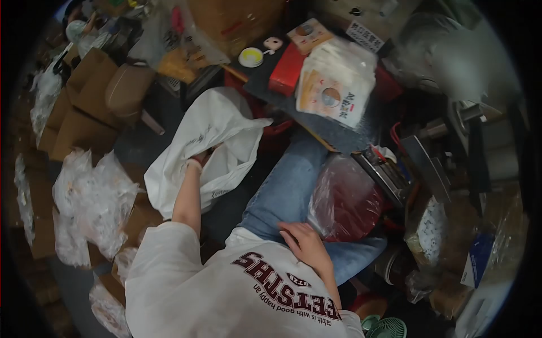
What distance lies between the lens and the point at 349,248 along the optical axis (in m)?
0.505

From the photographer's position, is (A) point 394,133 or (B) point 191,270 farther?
(A) point 394,133

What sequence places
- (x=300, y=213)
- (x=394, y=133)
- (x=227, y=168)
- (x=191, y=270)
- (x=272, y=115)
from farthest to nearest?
(x=272, y=115), (x=227, y=168), (x=300, y=213), (x=394, y=133), (x=191, y=270)

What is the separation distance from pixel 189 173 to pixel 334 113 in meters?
0.414

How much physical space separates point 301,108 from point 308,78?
77 millimetres

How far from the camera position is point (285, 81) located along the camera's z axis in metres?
0.340

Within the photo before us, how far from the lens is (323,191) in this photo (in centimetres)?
54.8

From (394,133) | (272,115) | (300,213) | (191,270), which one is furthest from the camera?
(272,115)

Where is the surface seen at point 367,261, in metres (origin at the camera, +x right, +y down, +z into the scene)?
(0.348, 0.308, 0.488)

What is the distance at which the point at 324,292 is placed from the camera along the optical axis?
0.850 feet

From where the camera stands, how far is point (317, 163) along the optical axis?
0.502 metres

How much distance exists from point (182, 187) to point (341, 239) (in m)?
0.549

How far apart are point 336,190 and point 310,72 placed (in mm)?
541

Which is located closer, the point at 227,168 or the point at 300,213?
the point at 300,213

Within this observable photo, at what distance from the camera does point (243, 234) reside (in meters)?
0.458

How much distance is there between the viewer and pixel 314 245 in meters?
0.328

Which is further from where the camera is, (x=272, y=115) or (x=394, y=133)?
(x=272, y=115)

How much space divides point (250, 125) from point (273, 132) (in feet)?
0.600

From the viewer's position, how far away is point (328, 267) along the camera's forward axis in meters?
0.329

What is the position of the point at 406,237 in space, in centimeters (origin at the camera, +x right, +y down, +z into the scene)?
(37.1, 16.9, 33.7)

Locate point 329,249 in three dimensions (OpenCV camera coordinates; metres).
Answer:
(0.196, 0.243, 0.502)

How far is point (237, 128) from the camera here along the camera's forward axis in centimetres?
48.2

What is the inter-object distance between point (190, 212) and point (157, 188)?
161 mm
